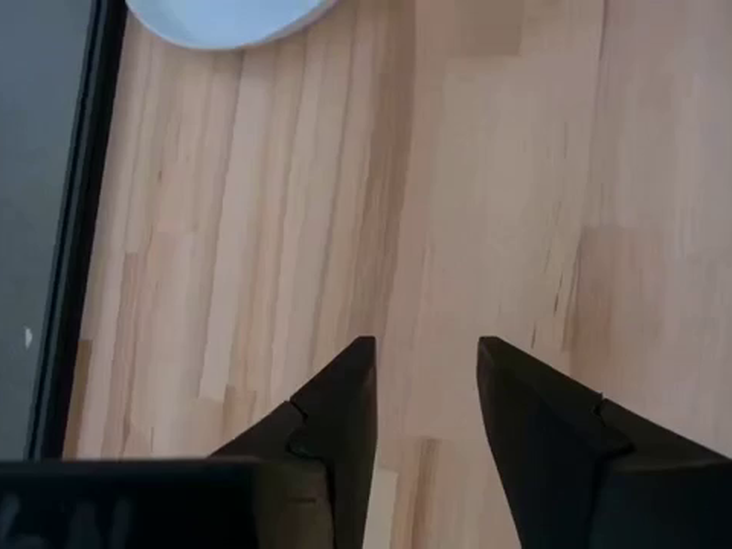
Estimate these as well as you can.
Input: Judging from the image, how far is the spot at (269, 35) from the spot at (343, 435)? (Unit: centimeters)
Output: 34.7 cm
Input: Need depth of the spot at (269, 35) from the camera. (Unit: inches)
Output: 13.8 in
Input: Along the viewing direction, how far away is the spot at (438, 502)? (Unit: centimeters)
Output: 29.9 cm
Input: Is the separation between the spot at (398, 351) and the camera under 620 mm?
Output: yes
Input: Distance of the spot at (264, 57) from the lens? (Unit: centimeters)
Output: 37.9 cm
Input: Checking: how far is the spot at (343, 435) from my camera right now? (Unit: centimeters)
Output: 6.6 cm
